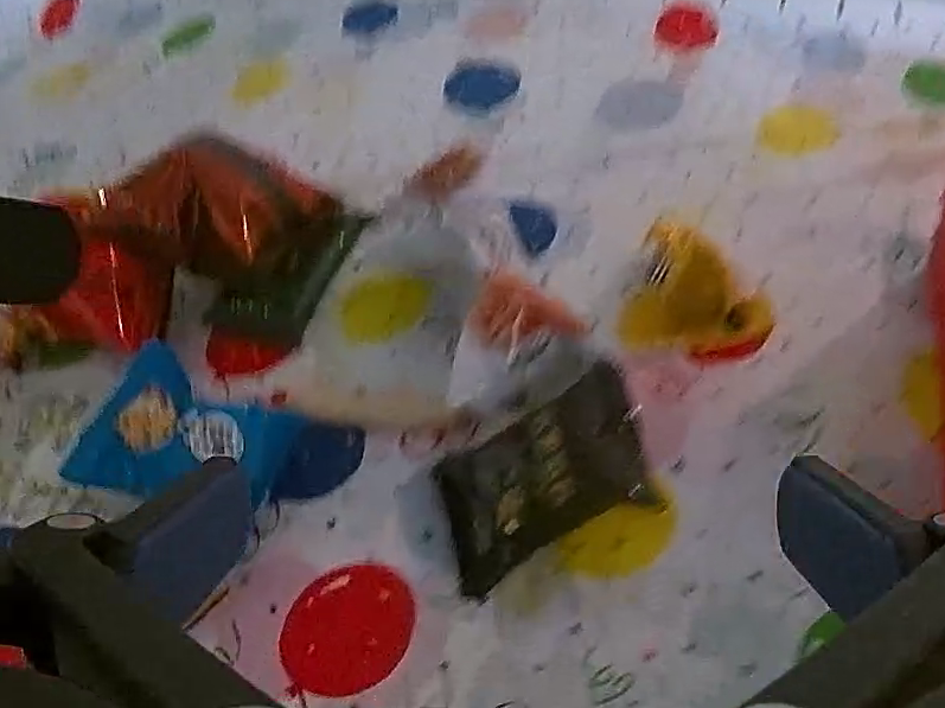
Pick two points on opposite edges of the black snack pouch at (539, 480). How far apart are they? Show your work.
Physical size ~ 6.8 cm
Edge pixels: (451, 529), (635, 427)
Apparent size = sqrt((635 - 451)**2 + (529 - 427)**2) = 210 px
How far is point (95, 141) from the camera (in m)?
0.494
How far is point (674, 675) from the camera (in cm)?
23.9
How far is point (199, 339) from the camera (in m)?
0.364
